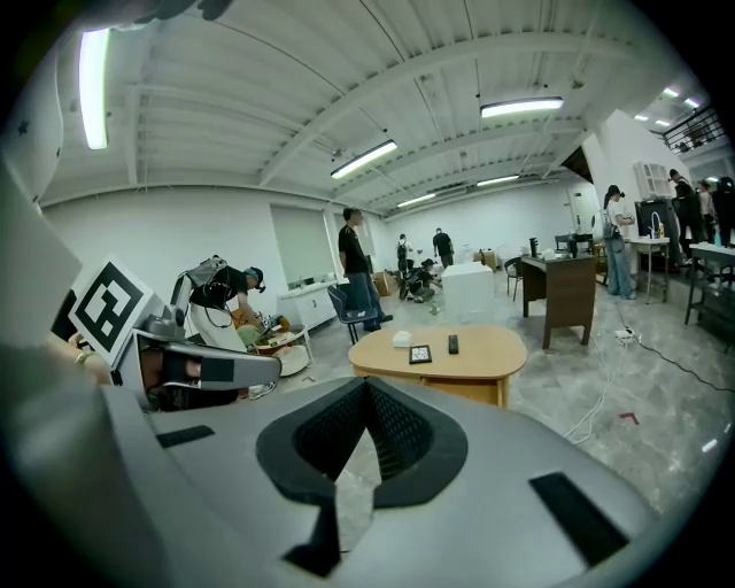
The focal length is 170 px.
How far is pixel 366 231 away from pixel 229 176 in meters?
3.940

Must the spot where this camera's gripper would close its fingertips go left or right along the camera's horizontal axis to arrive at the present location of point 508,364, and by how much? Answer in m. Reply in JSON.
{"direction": "right", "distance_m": 0.611}

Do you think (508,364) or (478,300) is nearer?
(508,364)

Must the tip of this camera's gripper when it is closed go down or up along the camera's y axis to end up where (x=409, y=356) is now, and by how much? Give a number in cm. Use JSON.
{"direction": "down", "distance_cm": 28.9}

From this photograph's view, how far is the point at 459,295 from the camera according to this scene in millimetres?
2356

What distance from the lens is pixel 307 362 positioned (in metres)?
1.799

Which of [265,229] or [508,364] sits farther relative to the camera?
[265,229]

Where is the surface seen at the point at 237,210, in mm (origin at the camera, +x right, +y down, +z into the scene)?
(-2013, -1254, 2165)

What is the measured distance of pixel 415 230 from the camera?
548.4 cm

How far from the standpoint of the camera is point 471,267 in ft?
8.754

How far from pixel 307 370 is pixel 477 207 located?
5924mm

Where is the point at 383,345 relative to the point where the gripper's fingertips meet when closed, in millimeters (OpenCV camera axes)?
(111, 291, 965)

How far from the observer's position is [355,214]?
2.274 meters

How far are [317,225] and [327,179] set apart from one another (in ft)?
3.464

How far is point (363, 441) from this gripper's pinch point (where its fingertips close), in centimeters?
108.6

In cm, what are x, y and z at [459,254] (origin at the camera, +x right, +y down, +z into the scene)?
(293.5, -116.7, 499.0)

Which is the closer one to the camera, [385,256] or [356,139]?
[356,139]

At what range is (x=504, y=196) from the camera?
391.5 centimetres

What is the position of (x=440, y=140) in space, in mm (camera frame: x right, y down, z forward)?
(1309, -2682, 2346)

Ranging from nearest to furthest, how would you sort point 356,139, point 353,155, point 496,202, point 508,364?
point 508,364
point 356,139
point 353,155
point 496,202

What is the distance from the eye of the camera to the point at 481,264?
2633mm

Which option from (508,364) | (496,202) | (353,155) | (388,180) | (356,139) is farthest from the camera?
(496,202)

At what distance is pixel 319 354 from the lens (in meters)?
2.072

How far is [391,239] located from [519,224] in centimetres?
411.3

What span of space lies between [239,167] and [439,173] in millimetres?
4335

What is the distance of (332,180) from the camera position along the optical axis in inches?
127.05

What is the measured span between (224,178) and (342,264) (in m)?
2.241
